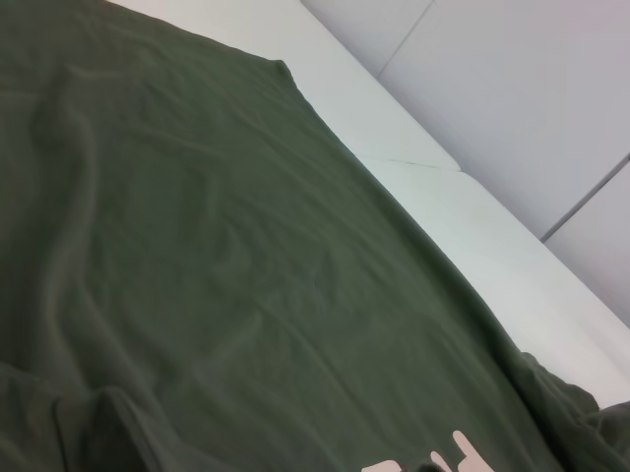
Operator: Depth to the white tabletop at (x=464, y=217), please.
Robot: The white tabletop at (x=464, y=217) sits about 28.3 inches away.
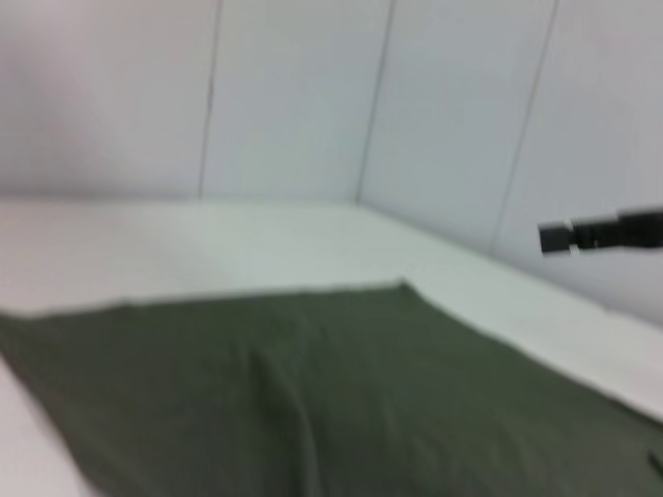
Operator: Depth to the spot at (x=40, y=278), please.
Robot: The spot at (x=40, y=278) sits about 25.6 inches away.
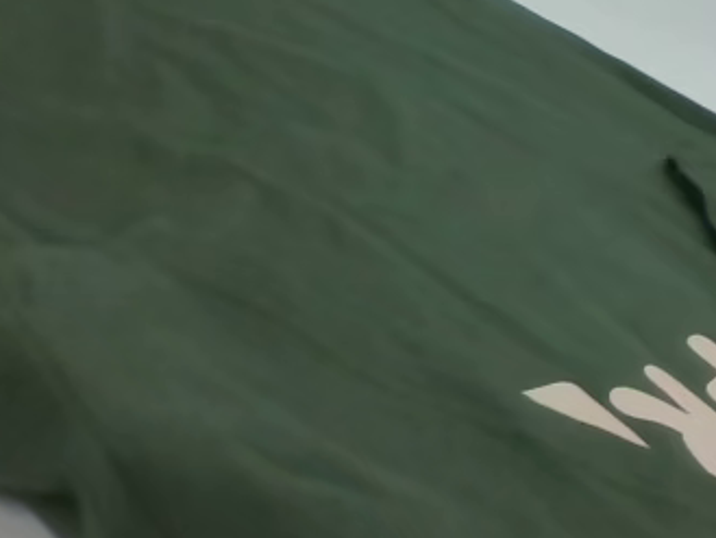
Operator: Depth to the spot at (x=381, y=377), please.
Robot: The spot at (x=381, y=377) sits about 12.8 inches away.
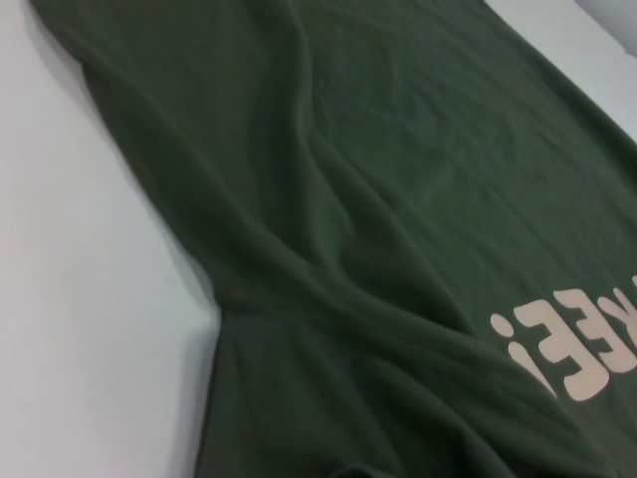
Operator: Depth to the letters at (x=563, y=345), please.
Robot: The letters at (x=563, y=345) sits about 12.3 inches away.
